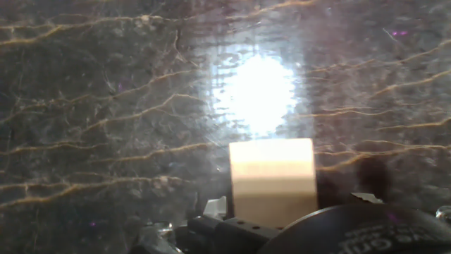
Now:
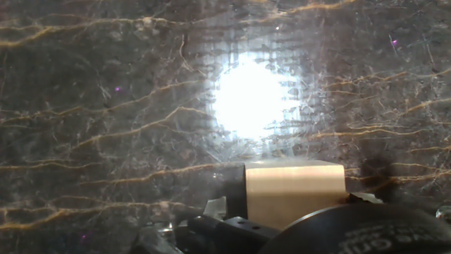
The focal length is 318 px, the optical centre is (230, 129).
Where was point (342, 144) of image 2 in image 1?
[318, 124]
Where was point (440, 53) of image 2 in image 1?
[403, 43]
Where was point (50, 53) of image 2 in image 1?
[61, 48]
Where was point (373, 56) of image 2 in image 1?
[344, 46]
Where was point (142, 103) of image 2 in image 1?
[142, 91]
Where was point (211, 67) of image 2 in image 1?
[202, 58]
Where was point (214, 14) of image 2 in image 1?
[203, 11]
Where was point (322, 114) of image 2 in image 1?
[299, 98]
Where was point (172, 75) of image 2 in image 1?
[168, 65]
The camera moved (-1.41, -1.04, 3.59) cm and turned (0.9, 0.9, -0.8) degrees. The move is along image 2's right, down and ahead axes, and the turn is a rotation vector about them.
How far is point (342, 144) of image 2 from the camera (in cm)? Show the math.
Match in image 1: (318, 124)
Lens distortion: small
Corrected for the turn = (318, 124) rotated by (-0.9, -0.9, 0.8) degrees = (313, 130)
Parallax in x = 313 − 342 = -29 px
Pixels from centre = 313 − 230 = 83 px
Depth = (focal length × move right − pixels from centre × move ahead) / parallax = (318 × (-1.41) − 83 × 3.59) / (-29) = (-448.38 − 297.97) / (-29) = -746.35 / (-29) = 25.7 cm
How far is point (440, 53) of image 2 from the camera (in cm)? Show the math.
Match in image 1: (403, 43)
Lens distortion: small
Corrected for the turn = (403, 43) rotated by (-0.9, -0.9, 0.8) degrees = (397, 51)
Parallax in x = 397 − 440 = -43 px
Pixels from centre = 397 − 230 = 167 px
Depth = (focal length × move right − pixels from centre × move ahead) / parallax = (318 × (-1.41) − 167 × 3.59) / (-43) = (-448.38 − 599.53) / (-43) = -1047.91 / (-43) = 24.4 cm
